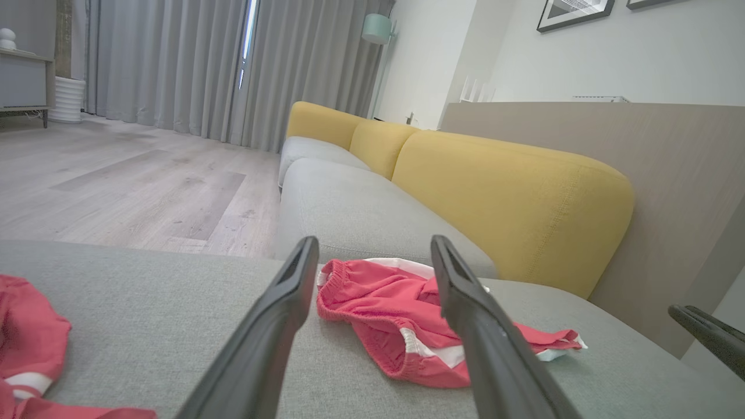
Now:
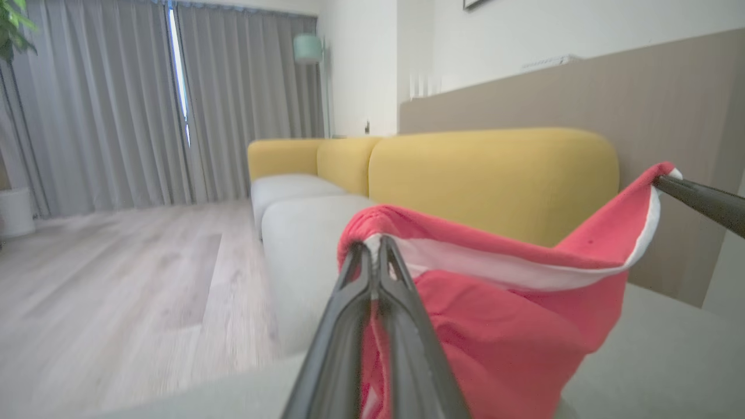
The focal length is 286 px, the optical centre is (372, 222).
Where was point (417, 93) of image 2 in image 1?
[467, 97]
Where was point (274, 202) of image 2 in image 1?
[303, 157]
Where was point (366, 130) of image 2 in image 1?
[408, 121]
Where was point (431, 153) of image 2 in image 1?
[462, 151]
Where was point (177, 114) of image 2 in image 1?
[237, 57]
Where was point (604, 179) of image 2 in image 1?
[614, 215]
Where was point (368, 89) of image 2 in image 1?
[422, 82]
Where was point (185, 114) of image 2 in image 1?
[244, 59]
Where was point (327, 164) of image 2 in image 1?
[362, 141]
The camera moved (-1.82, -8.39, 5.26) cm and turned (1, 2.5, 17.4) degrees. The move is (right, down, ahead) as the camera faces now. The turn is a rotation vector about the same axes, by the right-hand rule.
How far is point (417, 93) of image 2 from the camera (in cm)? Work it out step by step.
Same point in image 1: (467, 97)
Lens distortion: small
Without the rotation = (467, 97) rotated by (-1, -2.5, -17.4) degrees = (413, 84)
Shift in y = 84 − 93 = -9 px, too small to triangulate
Depth by eye ≈ 179.2 cm
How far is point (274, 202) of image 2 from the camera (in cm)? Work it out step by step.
Same point in image 1: (303, 157)
Lens distortion: small
Without the rotation = (303, 157) rotated by (-1, -2.5, -17.4) degrees = (274, 187)
Shift in y = 187 − 202 = -15 px
Pixels from centre = 187 − 222 = -35 px
Depth = (focal length × move down − pixels from centre × move ahead) ÷ shift = (286 × (-8.39) − (-35) × 5.26) ÷ (-15) = (-2399.54 − (-184.1)) ÷ (-15) = -2215.44 ÷ (-15) = 147.7 cm
